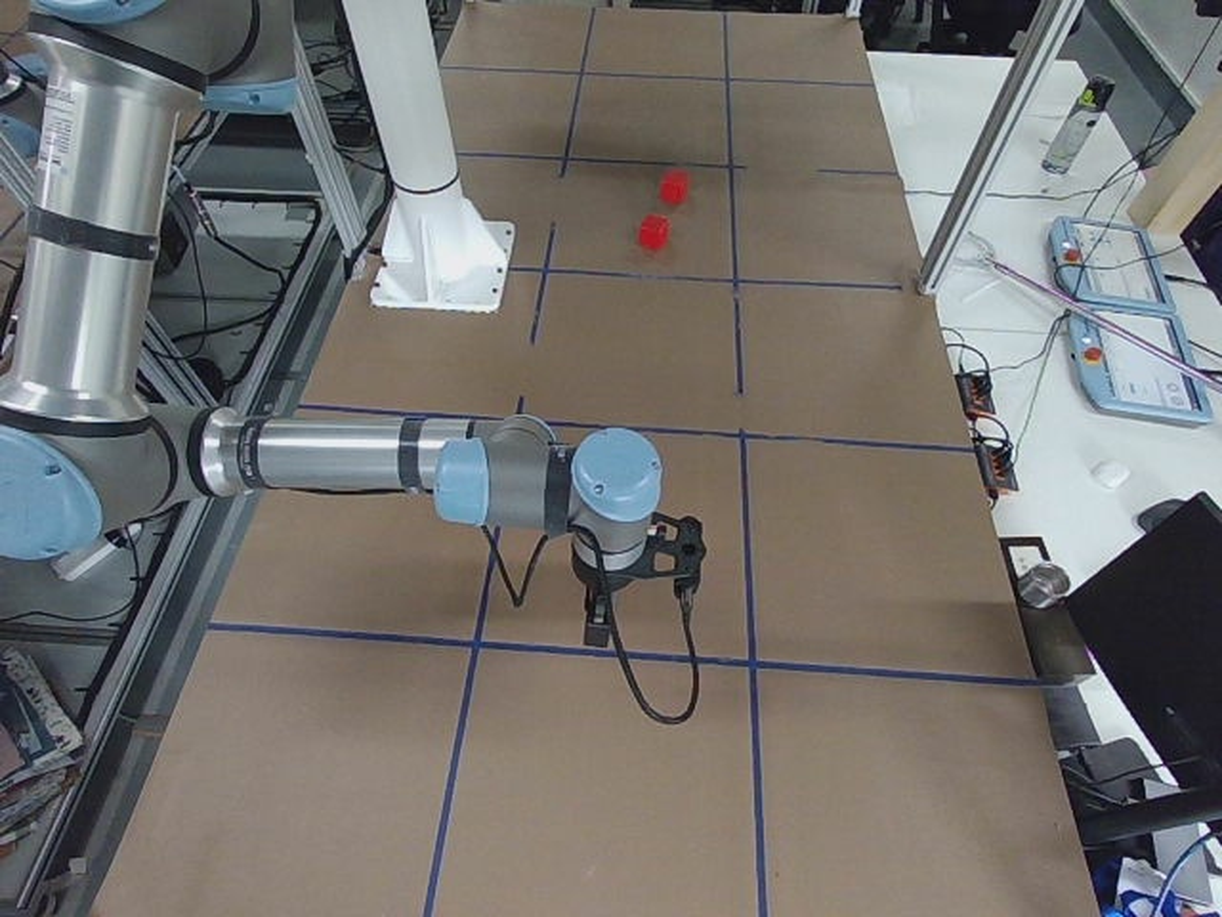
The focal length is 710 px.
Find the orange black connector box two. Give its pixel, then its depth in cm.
(993, 453), 129.8 cm
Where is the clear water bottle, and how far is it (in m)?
(1075, 130), 1.782 m
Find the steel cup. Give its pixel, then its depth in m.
(1043, 585), 1.089 m
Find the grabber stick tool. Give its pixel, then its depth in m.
(1190, 363), 1.426 m
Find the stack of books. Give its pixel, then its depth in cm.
(41, 751), 152.9 cm
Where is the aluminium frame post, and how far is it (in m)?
(1049, 31), 1.020 m
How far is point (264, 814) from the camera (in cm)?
89.8
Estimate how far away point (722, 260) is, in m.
1.504
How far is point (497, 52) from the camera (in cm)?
202.7
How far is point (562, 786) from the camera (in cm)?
91.8
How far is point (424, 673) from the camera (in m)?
1.002
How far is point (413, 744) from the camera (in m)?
0.948
